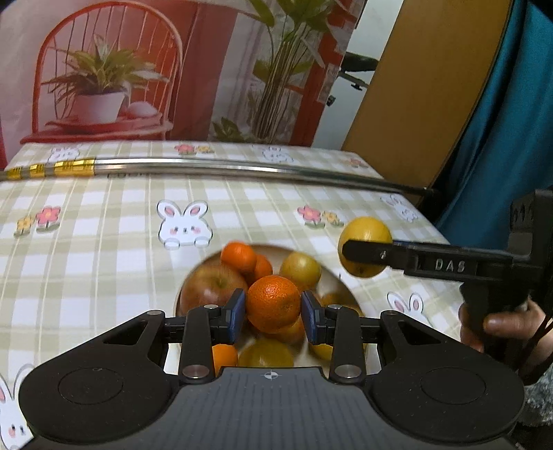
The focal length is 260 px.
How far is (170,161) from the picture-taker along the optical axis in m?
0.390

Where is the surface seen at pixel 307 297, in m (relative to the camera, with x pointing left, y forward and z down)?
(-0.018, 0.130, 0.033)

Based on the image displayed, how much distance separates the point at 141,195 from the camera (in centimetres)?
34.7

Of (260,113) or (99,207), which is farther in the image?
(260,113)

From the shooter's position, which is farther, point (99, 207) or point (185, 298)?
point (99, 207)

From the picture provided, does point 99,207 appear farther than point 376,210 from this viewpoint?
No

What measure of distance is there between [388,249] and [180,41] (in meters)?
0.666

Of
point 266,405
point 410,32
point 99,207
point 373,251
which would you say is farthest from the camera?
point 410,32

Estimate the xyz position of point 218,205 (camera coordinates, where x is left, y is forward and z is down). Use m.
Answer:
(0.080, 0.380, -0.041)

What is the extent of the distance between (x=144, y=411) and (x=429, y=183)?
855mm

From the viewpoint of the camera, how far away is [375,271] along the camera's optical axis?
0.702 ft

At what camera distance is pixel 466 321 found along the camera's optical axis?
6.29 inches

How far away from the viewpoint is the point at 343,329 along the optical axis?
8.4cm

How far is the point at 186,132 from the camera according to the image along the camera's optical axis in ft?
2.280

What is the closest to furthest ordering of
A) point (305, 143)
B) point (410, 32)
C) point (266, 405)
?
1. point (266, 405)
2. point (410, 32)
3. point (305, 143)

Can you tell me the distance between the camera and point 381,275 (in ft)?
1.199

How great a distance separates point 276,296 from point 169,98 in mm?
671

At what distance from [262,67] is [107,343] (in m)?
0.770

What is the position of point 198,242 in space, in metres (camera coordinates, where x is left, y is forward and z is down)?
(0.092, 0.315, 0.012)

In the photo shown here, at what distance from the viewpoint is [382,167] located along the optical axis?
742mm

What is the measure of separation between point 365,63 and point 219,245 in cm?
97.6

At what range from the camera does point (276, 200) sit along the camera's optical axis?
1.420ft

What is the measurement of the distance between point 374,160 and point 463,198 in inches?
12.22
